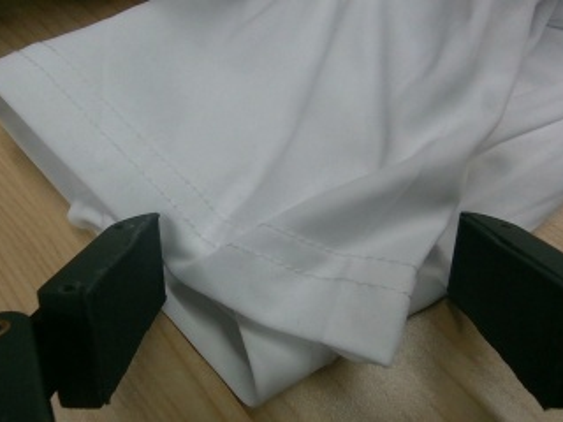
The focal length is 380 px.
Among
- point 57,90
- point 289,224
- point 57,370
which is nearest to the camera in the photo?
point 57,370

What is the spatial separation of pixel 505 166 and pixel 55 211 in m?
0.13

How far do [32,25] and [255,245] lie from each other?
0.16 meters

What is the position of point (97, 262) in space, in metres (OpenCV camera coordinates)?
(-0.032, 0.009, 0.065)

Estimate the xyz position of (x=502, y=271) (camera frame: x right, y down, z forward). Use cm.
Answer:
(4.1, 1.1, 7.1)

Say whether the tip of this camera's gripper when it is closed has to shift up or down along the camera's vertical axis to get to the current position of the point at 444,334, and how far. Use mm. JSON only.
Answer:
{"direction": "down", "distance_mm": 25}

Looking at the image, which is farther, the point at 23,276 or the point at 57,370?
the point at 23,276

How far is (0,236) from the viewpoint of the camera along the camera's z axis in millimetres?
113

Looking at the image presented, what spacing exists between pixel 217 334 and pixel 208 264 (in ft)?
0.06

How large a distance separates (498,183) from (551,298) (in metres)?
0.05

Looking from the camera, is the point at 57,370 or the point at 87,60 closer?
the point at 57,370

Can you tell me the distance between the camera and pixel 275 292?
0.266 ft

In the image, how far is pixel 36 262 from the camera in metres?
0.11

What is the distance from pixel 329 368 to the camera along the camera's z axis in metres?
0.09

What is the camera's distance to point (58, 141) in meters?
0.09

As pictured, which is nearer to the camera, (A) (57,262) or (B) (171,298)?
(B) (171,298)

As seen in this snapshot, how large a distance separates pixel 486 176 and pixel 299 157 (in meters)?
0.05

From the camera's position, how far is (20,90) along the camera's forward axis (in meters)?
0.10

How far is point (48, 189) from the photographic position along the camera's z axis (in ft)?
0.40

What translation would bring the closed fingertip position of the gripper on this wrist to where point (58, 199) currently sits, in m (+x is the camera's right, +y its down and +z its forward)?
(-0.078, -0.010, 0.007)

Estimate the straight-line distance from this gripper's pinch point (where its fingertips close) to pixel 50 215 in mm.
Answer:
79

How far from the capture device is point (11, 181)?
0.12 metres

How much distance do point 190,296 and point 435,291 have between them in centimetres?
5.7

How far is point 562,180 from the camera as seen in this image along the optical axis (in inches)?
4.07

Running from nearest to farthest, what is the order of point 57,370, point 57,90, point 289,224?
point 57,370 → point 289,224 → point 57,90

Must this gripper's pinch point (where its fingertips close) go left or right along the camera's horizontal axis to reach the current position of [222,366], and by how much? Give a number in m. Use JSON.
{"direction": "left", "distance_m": 0.021}

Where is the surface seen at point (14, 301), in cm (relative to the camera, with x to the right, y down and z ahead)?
(-7.4, 2.5, 10.4)
